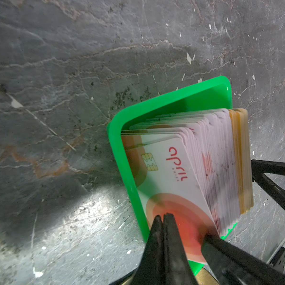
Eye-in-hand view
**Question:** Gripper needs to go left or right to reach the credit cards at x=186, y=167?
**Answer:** Right!

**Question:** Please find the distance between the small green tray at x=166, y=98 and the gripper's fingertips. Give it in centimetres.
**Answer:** That's about 7.0 centimetres.

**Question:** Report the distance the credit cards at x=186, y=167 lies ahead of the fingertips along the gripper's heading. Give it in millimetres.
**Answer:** About 6 millimetres along the axis.

